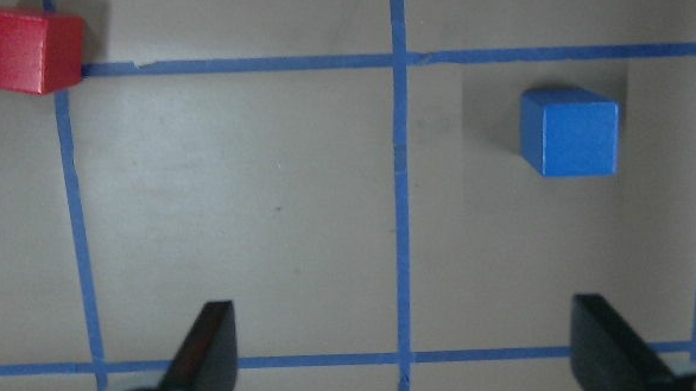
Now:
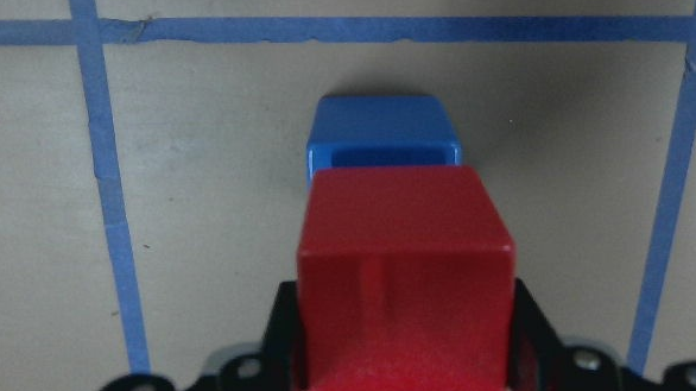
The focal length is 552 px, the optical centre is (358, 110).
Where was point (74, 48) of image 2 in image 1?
[391, 68]
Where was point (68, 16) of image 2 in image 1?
[390, 51]
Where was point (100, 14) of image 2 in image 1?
[407, 50]
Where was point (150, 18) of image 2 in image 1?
[434, 51]
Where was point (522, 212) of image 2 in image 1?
[633, 157]
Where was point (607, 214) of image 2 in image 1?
[682, 157]
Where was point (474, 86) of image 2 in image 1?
[606, 84]
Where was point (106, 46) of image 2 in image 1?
[408, 67]
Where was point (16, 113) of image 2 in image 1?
[353, 106]
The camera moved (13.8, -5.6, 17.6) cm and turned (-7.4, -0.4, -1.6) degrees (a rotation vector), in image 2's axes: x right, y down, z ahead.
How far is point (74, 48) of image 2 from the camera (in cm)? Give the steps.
Same point in image 1: (391, 68)
Lens distortion: small
With the camera's turn undone = (391, 68) rotated by (7.4, 0.4, 1.6) degrees = (398, -4)
Shift in x = 398 - 74 = 324 px
Pixels from centre = 398 - 358 = 40 px
Depth = (focal length · move right - pixels from centre · move ahead) / shift = (552 · 13.8 - 40 · 17.6) / 324 = (7617.6 - 704) / 324 = 6913.6 / 324 = 21.3 cm
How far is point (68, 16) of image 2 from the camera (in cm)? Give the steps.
Same point in image 1: (390, 51)
Lens distortion: small
With the camera's turn undone = (390, 51) rotated by (7.4, 0.4, 1.6) degrees = (397, -22)
Shift in x = 397 - 68 = 329 px
Pixels from centre = 397 - 358 = 39 px
Depth = (focal length · move right - pixels from centre · move ahead) / shift = (552 · 13.8 - 39 · 17.6) / 329 = (7617.6 - 686.4) / 329 = 6931.2 / 329 = 21.1 cm
